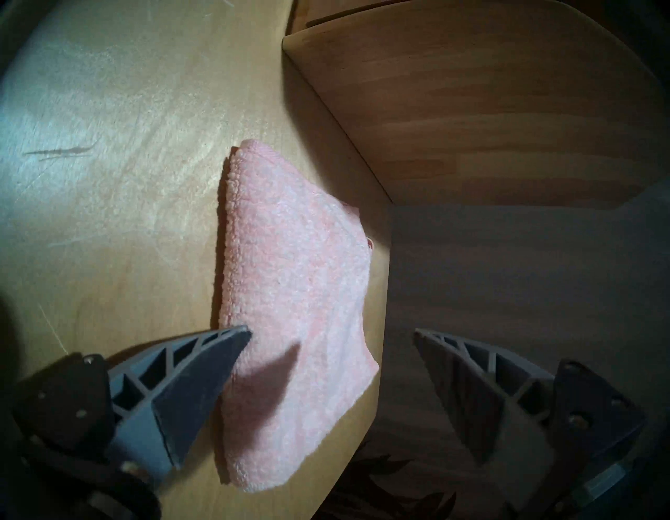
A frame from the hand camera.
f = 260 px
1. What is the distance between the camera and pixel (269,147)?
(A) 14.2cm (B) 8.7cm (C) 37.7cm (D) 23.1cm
A
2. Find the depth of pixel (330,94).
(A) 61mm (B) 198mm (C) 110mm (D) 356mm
B
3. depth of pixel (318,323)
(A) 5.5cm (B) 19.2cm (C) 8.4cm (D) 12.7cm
B
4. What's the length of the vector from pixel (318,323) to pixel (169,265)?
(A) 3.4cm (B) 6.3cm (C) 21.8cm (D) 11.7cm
D
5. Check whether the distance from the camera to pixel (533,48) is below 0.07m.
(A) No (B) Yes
A
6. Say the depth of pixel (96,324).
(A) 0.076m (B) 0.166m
A
